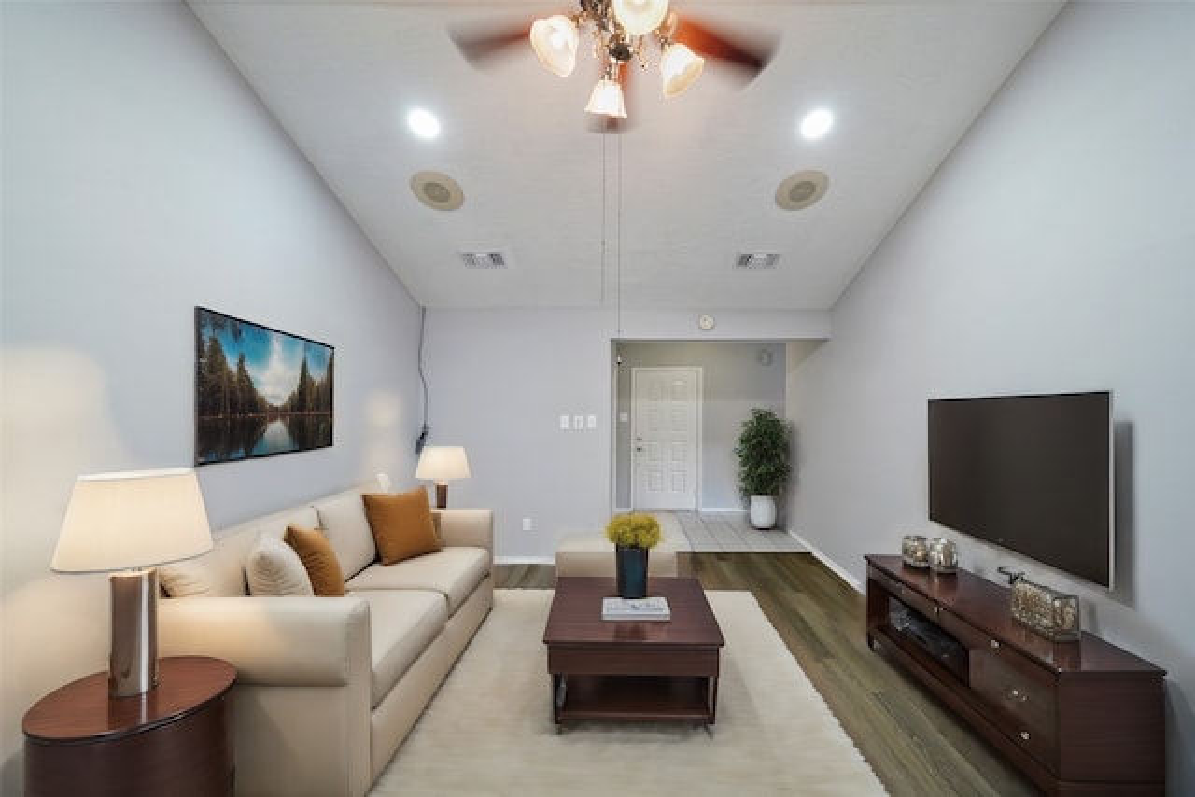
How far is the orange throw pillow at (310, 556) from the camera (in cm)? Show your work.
Edges: (296, 524), (336, 597)
Physical span ≈ 36.1 cm
Apparent span = √((336 − 296)² + (597 − 524)²) = 83 px
Focal length ≈ 550 px
Depth = focal length × physical span / apparent span = 550 × 36.1 / 83 = 239.2 cm
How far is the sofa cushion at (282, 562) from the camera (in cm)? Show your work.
Edges: (245, 574), (308, 575)
Physical span ≈ 24.0 cm
Apparent span = √((308 − 245)² + (575 − 574)²) = 63 px
Depth = focal length × physical span / apparent span = 550 × 24.0 / 63 = 209.5 cm
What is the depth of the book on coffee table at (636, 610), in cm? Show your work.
Edges: (601, 609), (670, 609)
Physical span ≈ 30.7 cm
Apparent span = 670 − 601 = 69 px
Depth = focal length × physical span / apparent span = 550 × 30.7 / 69 = 244.7 cm
